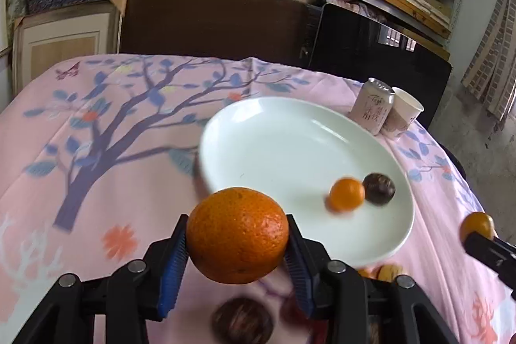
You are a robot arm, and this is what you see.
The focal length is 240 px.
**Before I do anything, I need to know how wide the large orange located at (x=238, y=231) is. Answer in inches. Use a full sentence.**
Side to side, the width of the large orange located at (x=238, y=231) is about 1.7 inches.

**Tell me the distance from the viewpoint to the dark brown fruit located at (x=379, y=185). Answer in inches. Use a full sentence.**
Relative to the camera, the dark brown fruit located at (x=379, y=185) sits at a depth of 9.5 inches.

